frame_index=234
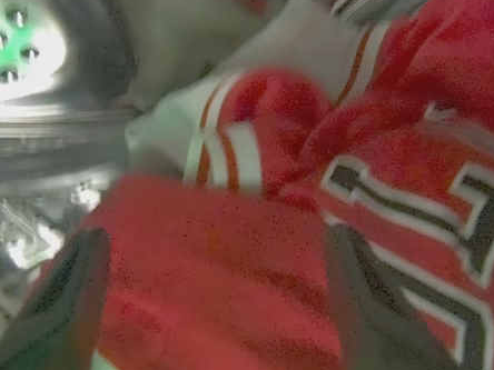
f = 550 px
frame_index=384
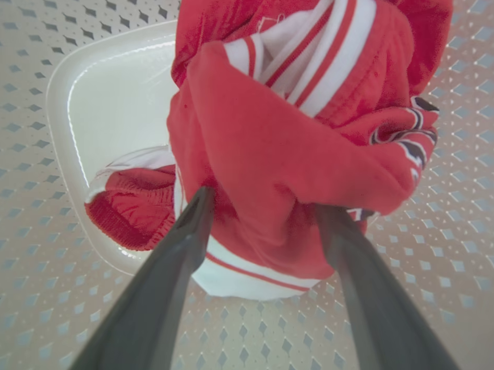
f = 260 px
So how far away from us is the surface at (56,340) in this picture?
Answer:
15.8 cm.
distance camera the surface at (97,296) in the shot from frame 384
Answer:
19.5 cm.
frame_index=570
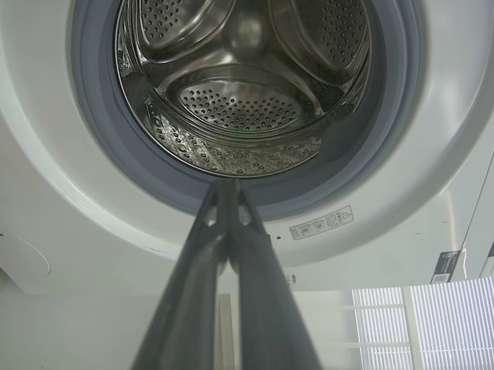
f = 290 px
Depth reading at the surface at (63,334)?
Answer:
64.0 cm.
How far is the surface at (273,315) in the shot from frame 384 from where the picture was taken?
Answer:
18.3 cm.
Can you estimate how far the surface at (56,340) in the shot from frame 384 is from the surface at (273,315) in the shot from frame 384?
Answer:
13.2 cm.
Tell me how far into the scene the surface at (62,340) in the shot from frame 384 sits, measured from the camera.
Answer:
16.0 cm.
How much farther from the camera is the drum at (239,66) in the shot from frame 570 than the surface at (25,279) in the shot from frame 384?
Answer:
50.2 cm.
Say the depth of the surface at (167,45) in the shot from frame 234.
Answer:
29.8 cm.
